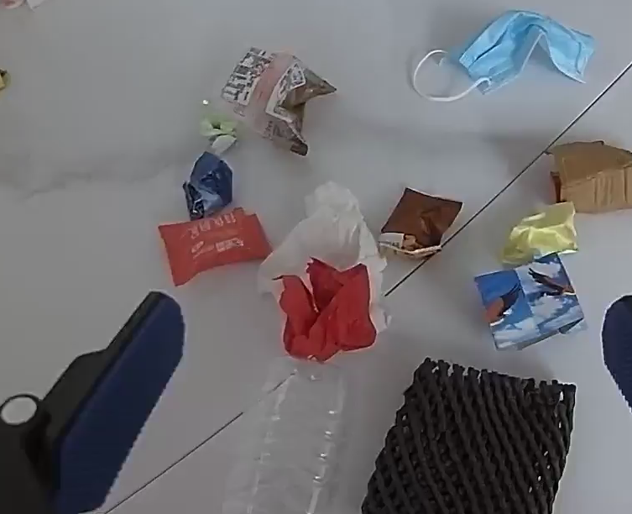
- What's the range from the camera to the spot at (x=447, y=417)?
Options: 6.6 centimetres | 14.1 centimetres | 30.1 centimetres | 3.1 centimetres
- 30.1 centimetres
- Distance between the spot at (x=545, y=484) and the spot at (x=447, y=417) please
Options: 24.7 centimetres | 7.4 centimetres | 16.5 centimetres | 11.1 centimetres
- 7.4 centimetres
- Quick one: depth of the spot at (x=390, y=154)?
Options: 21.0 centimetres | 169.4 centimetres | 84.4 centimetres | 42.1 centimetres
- 42.1 centimetres
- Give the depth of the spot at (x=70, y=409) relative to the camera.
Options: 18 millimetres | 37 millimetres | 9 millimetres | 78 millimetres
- 78 millimetres
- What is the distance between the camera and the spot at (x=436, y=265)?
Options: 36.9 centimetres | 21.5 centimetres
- 36.9 centimetres
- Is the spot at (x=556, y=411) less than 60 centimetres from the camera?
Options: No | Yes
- Yes
